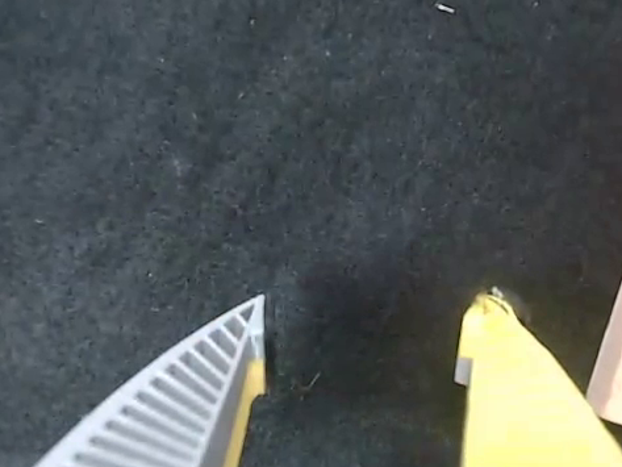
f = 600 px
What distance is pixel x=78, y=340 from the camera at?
Pixel x=78, y=340 sits about 13.9 centimetres away.

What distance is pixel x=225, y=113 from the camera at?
Pixel x=225, y=113 sits about 13.6 centimetres away.

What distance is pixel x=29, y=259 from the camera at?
Pixel x=29, y=259 sits about 13.7 centimetres away.

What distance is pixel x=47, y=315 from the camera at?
Pixel x=47, y=315 sits about 13.9 centimetres away.

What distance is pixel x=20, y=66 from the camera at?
Pixel x=20, y=66 sits about 13.4 centimetres away.

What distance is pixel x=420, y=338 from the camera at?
Pixel x=420, y=338 sits about 14.1 centimetres away.

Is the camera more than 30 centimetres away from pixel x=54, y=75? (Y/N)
N

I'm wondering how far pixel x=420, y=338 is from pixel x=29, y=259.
Best guess: 9.2 centimetres.

